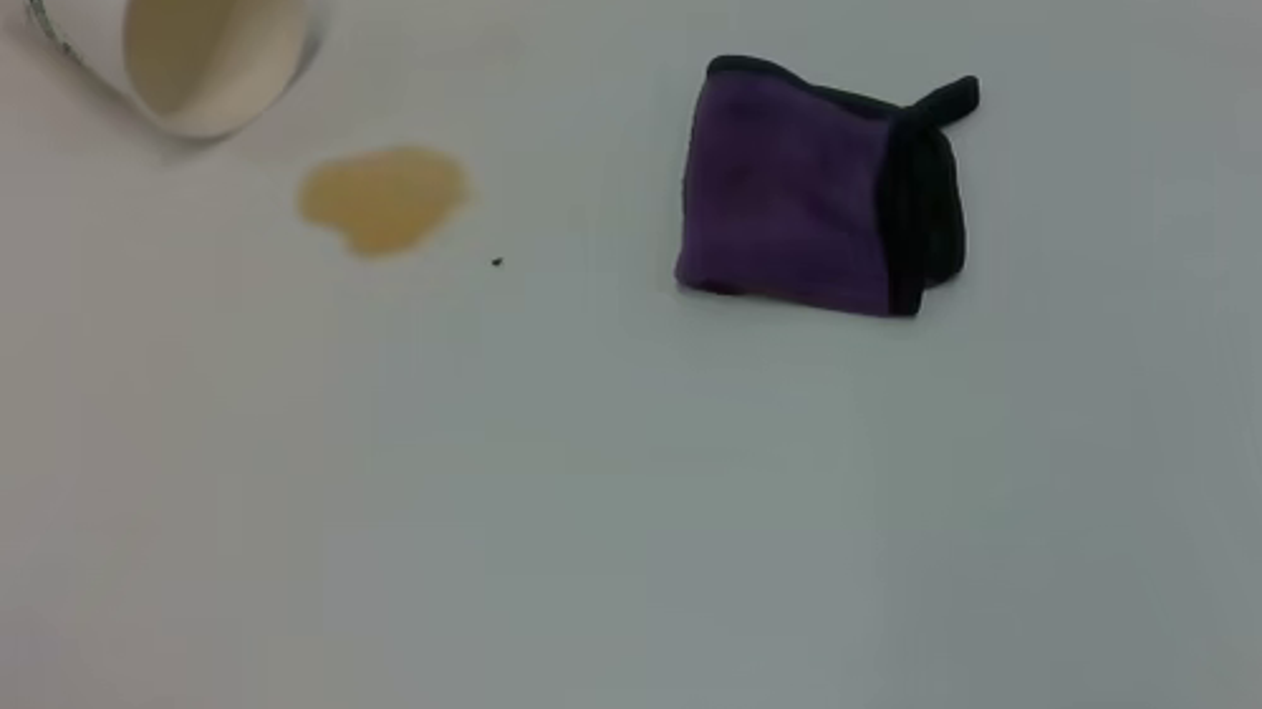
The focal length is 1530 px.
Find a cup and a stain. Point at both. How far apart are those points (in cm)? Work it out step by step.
Cup: at (182, 3), depth ~ 61.8 cm
Stain: at (395, 195), depth ~ 61.6 cm
Offset across the image ~ 11.3 cm
Depth offset = 61.8 - 61.6 = 0.2 cm
Distance = sqrt(offset across the image**2 + depth offset**2) = sqrt(11.3**2 + 0.2**2) = 11.3 cm
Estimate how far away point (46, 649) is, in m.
0.509
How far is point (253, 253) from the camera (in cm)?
59.9
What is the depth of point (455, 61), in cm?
65.7
